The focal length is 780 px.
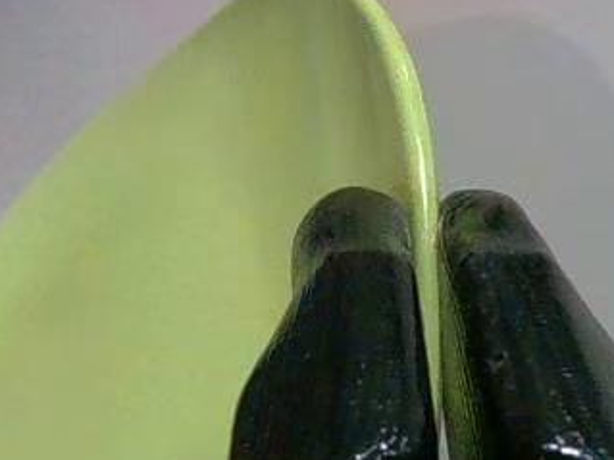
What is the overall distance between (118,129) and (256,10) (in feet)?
0.207

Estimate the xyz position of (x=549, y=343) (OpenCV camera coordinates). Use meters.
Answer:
(0.021, 0.010, 0.066)

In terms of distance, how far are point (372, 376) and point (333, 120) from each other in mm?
82

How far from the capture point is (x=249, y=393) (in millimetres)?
69

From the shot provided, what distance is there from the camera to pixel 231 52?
179 millimetres

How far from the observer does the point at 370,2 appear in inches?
4.74

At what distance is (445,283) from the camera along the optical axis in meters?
0.080

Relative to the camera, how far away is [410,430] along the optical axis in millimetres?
63

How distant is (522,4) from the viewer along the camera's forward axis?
0.198 meters

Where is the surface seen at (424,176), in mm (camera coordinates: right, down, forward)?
(15, -7, 97)

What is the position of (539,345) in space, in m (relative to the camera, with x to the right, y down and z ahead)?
(0.020, 0.010, 0.066)

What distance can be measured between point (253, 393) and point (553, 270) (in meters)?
0.031

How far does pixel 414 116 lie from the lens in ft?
0.329

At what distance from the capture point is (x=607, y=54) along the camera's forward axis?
0.172m

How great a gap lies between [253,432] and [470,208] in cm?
3.8

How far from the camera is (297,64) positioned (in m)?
0.155
